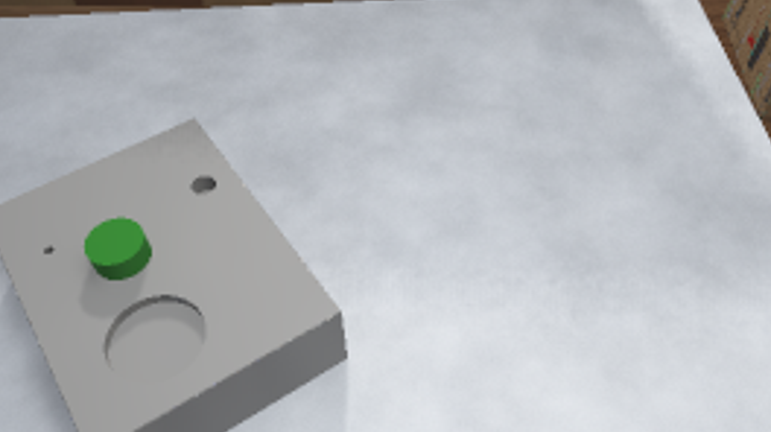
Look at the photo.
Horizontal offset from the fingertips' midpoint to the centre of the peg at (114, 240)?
203 mm
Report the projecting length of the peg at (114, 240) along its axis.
12 mm
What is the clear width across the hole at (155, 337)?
43 mm
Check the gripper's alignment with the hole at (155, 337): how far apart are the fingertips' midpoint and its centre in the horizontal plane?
155 mm
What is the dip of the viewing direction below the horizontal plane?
51°
